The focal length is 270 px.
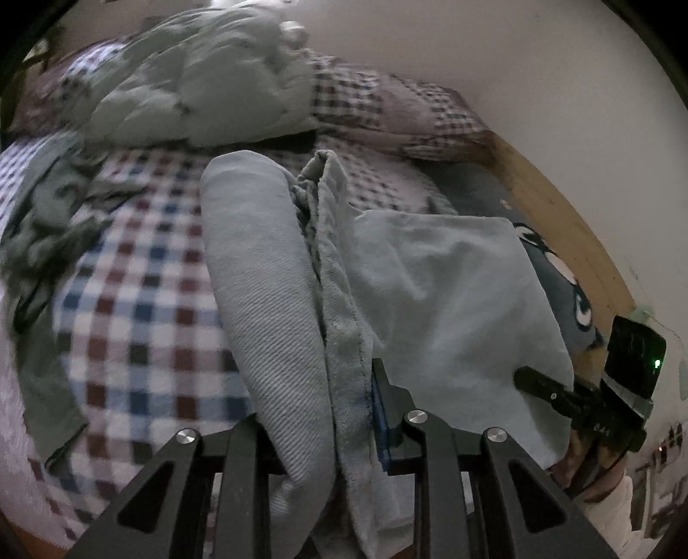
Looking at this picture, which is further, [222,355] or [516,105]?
[516,105]

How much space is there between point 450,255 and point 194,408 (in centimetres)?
25.9

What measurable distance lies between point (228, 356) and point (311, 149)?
21.81 inches

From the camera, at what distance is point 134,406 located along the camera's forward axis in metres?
0.167

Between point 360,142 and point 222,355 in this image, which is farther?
point 360,142

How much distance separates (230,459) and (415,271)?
0.584 ft

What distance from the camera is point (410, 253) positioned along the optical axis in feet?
0.679

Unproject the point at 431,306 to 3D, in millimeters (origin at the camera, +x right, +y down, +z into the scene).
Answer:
(68, 6, 187)

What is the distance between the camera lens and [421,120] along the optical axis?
0.773m

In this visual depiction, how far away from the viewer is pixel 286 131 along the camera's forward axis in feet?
1.631

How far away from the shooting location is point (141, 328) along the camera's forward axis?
0.214 metres

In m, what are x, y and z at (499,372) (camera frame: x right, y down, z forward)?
(0.127, 0.058, 0.177)

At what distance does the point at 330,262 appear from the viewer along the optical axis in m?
0.123

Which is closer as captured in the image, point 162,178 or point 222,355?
point 222,355

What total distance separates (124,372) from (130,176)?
0.359 meters

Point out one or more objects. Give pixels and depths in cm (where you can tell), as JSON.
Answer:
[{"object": "pale duvet", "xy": [194, 86]}, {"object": "dark blue cushion", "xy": [568, 293], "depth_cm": 56.3}, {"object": "checked bedspread", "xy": [142, 310], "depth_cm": 22.7}, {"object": "dark green garment", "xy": [47, 224]}]

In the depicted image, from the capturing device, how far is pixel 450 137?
84.6cm

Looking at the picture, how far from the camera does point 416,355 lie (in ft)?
0.566
